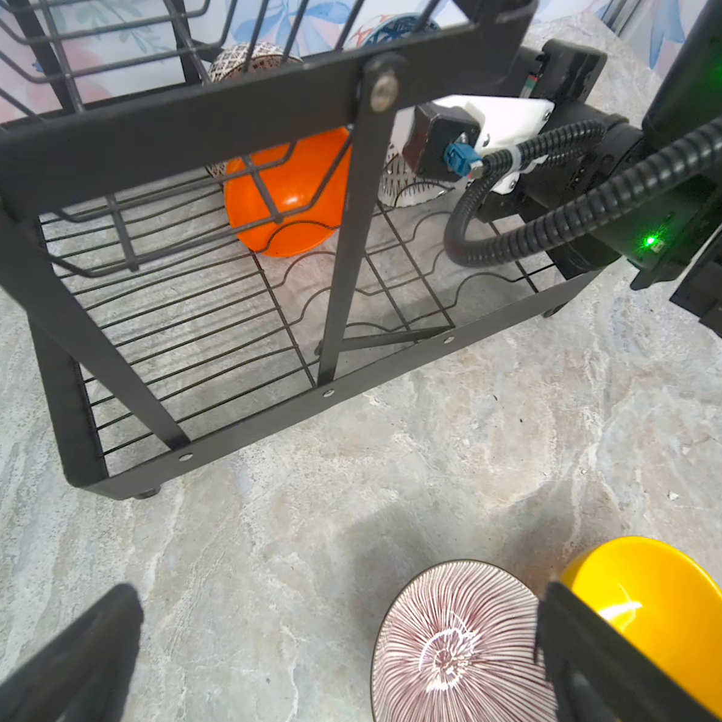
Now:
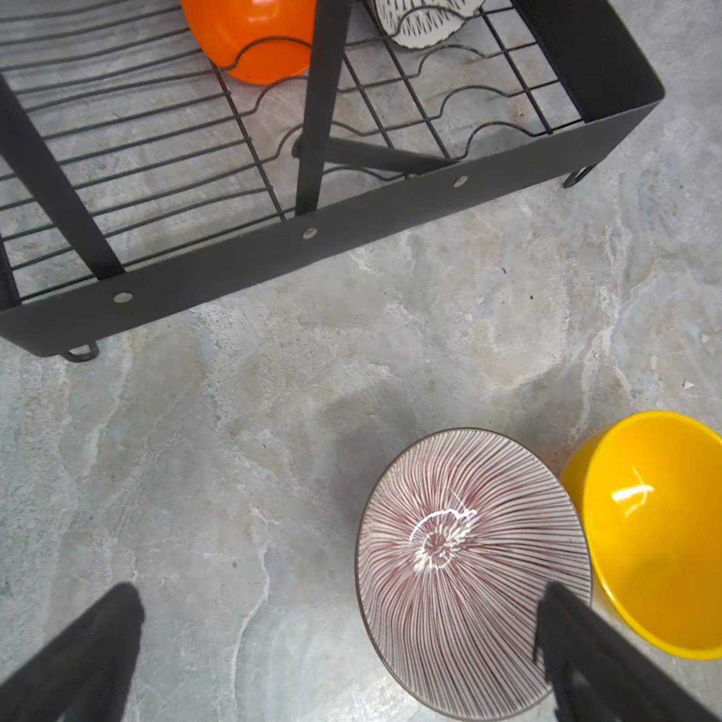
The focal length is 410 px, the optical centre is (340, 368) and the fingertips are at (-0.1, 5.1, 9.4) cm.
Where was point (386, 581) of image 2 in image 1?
[400, 697]
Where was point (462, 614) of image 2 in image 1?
out of view
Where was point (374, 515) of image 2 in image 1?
[388, 636]
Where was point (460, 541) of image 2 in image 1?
[467, 657]
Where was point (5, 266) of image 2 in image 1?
[99, 451]
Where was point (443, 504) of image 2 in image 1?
[449, 622]
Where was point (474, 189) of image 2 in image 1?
[463, 339]
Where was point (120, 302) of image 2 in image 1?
[183, 461]
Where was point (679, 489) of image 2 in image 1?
[662, 608]
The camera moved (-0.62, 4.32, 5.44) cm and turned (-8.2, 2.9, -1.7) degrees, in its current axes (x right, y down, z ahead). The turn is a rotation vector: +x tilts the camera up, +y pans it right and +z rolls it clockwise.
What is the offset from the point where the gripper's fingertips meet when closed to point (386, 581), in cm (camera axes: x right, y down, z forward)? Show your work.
Same point in image 1: (400, 697)
Lens distortion: small, but non-square pixels can throw off triangulation
Depth ~ 21.4 cm
Right of the camera ~ 2.4 cm
Down from the camera ~ 10.4 cm
From the fingertips = (right, down, depth) - fingertips = (2.4, 10.4, 21.4) - (-0.1, 5.1, 9.4) = (2.5, 5.3, 12.0) cm
Between the fingers? no
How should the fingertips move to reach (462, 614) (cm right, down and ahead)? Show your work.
Same point in image 1: out of view, so can't triangulate
Depth ~ 21.8 cm
Right of the camera ~ 6.5 cm
Down from the camera ~ 12.2 cm
From the fingertips = (right, down, depth) - fingertips = (6.5, 12.2, 21.8) - (-0.1, 5.1, 9.4) = (6.6, 7.1, 12.4) cm
Between the fingers? no
